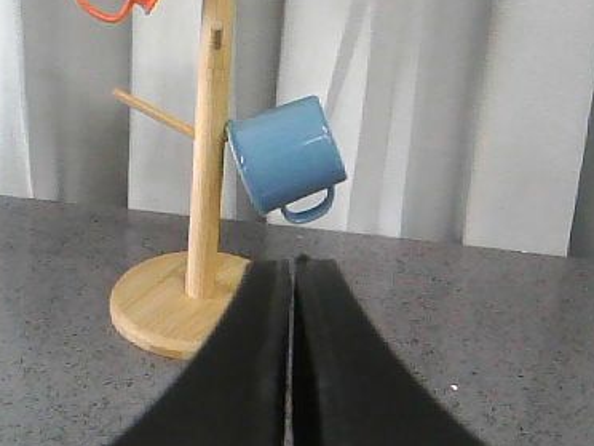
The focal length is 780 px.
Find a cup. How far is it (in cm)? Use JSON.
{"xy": [288, 160], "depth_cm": 52.9}
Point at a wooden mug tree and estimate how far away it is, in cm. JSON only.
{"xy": [171, 298], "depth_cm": 58.5}
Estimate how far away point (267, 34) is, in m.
0.707
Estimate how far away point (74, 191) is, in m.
0.763
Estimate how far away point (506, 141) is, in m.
0.691
